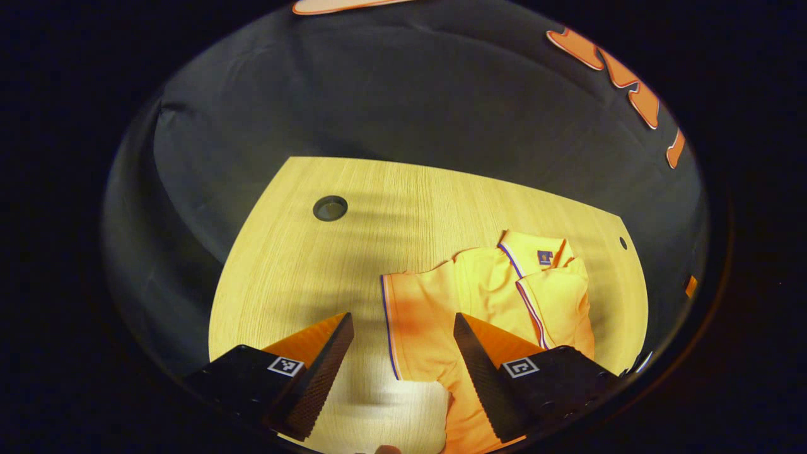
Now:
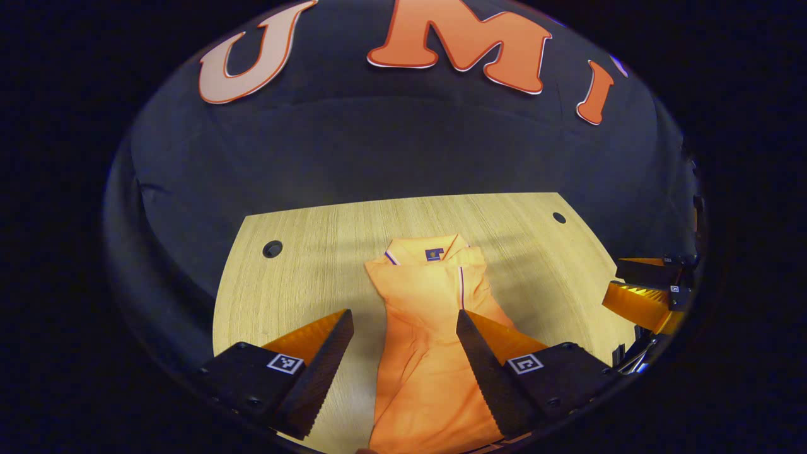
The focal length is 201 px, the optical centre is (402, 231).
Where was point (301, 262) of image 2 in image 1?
[374, 234]
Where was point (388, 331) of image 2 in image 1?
hidden
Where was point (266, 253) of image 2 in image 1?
[318, 212]
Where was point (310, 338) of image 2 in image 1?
on the gripper
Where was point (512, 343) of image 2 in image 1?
on the gripper
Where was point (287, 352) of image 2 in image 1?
on the gripper
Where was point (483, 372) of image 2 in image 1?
on the gripper
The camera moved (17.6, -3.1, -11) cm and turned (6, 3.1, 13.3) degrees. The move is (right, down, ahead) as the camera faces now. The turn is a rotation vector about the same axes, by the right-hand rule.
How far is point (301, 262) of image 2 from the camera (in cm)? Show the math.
Same point in image 1: (374, 234)
Lens distortion: too large to triangulate
Depth ≈ 40.9 cm
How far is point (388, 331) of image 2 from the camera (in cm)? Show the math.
Same point in image 1: hidden, so can't triangulate
Depth ≈ 29.7 cm
